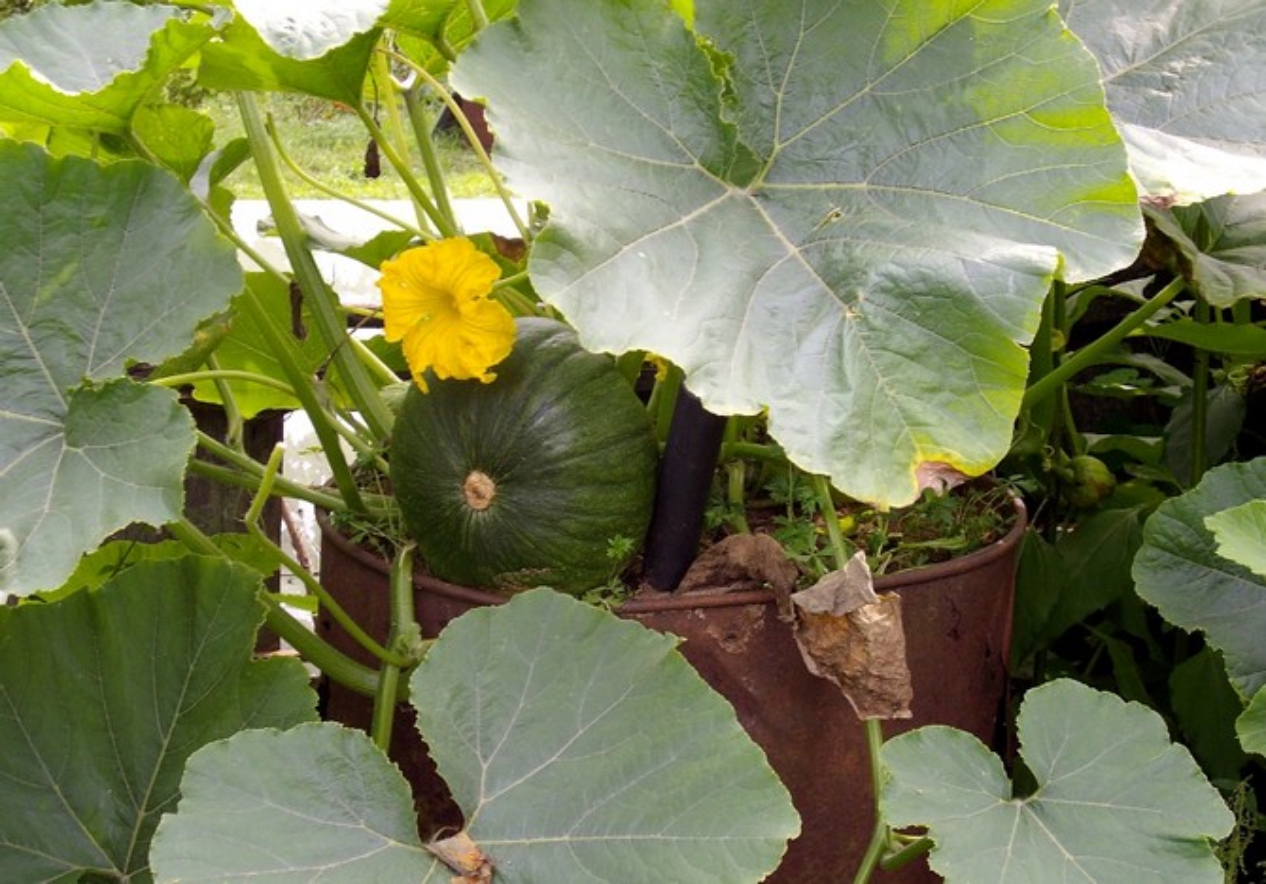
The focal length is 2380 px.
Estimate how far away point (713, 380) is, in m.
1.707
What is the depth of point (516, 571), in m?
1.989
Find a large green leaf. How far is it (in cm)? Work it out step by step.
Position in the image: (594, 748)
Edges: (427, 658), (779, 850)
Span in pixels = √((779 − 427)² + (850 − 658)²) = 401 px
Physical span ≈ 29.2 cm
Distance = focal length × physical span ÷ span in pixels = 2380 × 29.2 ÷ 401 = 173.3 cm
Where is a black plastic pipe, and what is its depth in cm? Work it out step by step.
Position in the image: (683, 492)
Edges: (662, 590), (698, 399)
Span in pixels = √((698 − 662)² + (590 − 399)²) = 194 px
Physical span ≈ 16.1 cm
Distance = focal length × physical span ÷ span in pixels = 2380 × 16.1 ÷ 194 = 197.5 cm
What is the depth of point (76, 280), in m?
1.861
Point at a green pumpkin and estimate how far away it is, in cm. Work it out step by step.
Position in the image: (526, 467)
Edges: (410, 533), (641, 403)
Span in pixels = √((641 − 410)² + (533 − 403)²) = 265 px
Physical span ≈ 22.2 cm
Distance = focal length × physical span ÷ span in pixels = 2380 × 22.2 ÷ 265 = 199.4 cm
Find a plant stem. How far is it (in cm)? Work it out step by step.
Position in the image: (310, 274)
Edges: (239, 93), (378, 437)
Span in pixels = √((378 − 239)² + (437 − 93)²) = 371 px
Physical span ≈ 33.4 cm
Distance = focal length × physical span ÷ span in pixels = 2380 × 33.4 ÷ 371 = 214.3 cm
